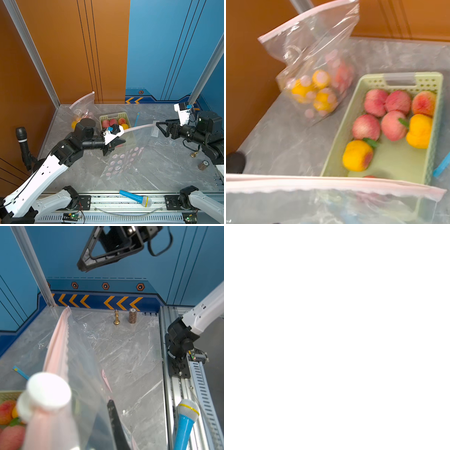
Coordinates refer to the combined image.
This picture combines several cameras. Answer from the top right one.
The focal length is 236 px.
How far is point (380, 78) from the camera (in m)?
0.586
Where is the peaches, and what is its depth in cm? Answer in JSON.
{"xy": [375, 101], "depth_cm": 57.9}
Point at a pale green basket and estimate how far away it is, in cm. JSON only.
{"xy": [438, 93], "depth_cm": 49.8}
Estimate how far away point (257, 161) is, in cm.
70.4
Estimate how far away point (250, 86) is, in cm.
80.6
